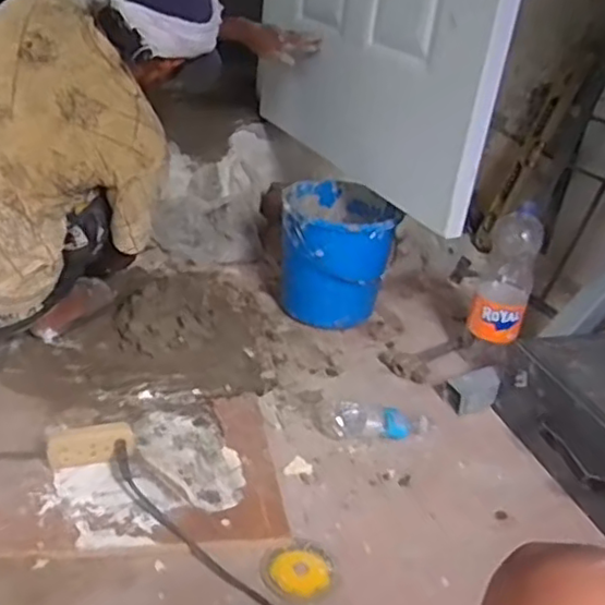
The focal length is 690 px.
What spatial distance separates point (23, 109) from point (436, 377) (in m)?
0.864

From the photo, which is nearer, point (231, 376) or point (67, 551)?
point (67, 551)

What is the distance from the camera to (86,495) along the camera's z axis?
964 mm

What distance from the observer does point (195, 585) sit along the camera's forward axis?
0.875 metres

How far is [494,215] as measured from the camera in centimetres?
193.0

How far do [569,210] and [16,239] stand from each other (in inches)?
54.25

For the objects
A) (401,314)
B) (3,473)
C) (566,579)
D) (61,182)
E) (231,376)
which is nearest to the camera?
(566,579)

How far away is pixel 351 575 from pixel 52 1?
3.341 ft

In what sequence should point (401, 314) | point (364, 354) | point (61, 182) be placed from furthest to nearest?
point (401, 314) > point (364, 354) > point (61, 182)

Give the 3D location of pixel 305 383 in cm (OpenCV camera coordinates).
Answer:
(0.6, 15.0, 128.8)

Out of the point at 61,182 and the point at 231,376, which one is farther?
the point at 231,376

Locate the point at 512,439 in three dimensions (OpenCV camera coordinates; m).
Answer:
(0.377, 0.246, 1.250)

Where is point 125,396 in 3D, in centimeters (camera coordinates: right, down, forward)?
(-29.8, 15.8, 116.2)

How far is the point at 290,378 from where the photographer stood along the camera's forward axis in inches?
50.77

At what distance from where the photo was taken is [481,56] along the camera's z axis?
3.542 ft

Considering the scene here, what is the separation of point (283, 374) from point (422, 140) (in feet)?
1.634

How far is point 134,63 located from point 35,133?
0.232m

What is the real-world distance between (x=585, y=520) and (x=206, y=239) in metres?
1.046

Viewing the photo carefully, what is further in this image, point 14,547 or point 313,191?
point 313,191

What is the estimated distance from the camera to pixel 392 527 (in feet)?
3.314

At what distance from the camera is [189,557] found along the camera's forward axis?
902 mm

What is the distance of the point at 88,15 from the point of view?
3.862 feet

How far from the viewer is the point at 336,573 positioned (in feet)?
3.046
